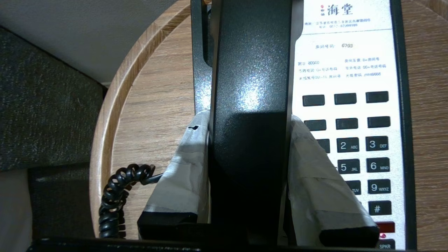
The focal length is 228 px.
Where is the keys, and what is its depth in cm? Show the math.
Pixel: (378, 144)
Edges: (366, 144), (388, 142)
Apparent size = sqrt((388 - 366)**2 + (144 - 142)**2) = 22 px
Real size ~ 1.5 cm
Depth = focal length * real size / apparent size = 228 * 1.5 / 22 = 15.5 cm
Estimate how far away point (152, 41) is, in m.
0.219
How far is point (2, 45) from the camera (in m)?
0.406
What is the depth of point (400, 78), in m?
0.154
